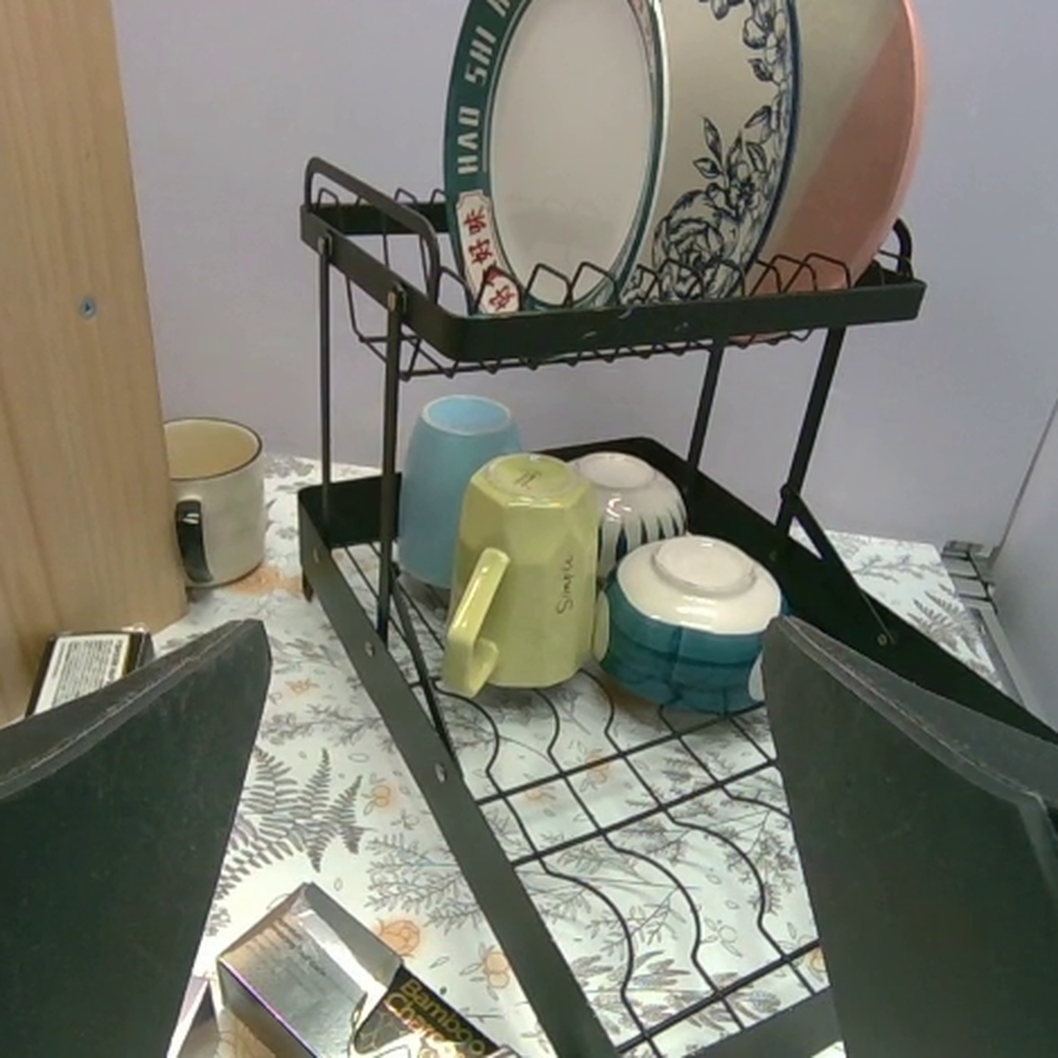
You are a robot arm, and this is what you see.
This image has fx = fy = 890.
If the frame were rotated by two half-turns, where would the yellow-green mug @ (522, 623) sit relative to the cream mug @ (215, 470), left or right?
right
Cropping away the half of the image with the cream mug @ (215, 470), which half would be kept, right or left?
right
